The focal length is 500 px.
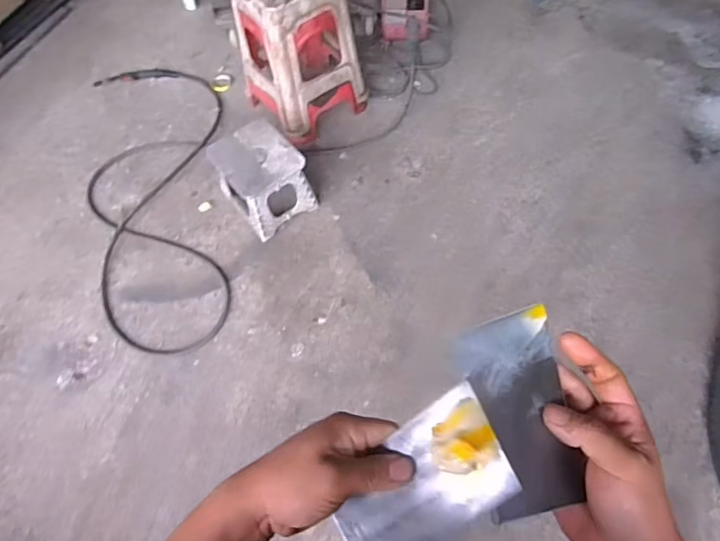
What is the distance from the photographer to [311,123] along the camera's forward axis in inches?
76.03

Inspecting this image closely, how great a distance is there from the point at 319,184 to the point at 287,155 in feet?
0.86

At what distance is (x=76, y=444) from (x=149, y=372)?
26.3cm

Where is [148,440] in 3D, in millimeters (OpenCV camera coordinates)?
(-594, 477, 1433)

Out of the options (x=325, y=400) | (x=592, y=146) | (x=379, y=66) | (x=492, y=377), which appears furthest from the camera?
(x=379, y=66)

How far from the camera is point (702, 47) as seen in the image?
7.279ft

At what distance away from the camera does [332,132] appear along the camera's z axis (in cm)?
199.5

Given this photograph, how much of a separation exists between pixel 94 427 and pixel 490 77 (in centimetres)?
193.5

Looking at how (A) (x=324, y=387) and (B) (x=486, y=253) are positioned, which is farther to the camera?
(B) (x=486, y=253)

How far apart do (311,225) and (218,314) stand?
43.9 cm

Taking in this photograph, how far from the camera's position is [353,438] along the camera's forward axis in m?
0.36

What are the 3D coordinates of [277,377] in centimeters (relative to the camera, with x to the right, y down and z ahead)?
(-24.3, 31.7, 150.0)

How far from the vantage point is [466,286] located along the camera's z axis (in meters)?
1.59

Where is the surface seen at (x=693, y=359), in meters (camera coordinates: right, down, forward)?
(0.974, 0.258, 1.448)

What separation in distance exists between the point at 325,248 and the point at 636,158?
1210mm

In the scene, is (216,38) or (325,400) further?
(216,38)

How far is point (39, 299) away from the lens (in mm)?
1680

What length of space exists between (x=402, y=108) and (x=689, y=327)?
4.231 feet

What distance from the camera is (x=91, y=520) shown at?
4.428 ft

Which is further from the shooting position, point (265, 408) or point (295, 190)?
point (295, 190)

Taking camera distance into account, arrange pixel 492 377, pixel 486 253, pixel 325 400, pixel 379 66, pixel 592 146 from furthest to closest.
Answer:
pixel 379 66
pixel 592 146
pixel 486 253
pixel 325 400
pixel 492 377

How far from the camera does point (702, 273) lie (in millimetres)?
1528

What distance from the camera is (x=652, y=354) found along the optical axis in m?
1.49
